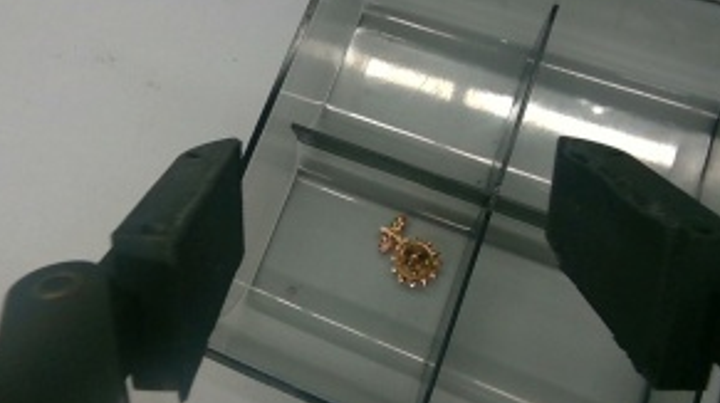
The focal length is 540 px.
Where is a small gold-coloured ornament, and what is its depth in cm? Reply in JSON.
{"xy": [416, 260], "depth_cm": 16.0}
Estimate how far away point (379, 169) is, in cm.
16.5
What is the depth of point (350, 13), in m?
0.170
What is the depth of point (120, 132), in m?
0.186
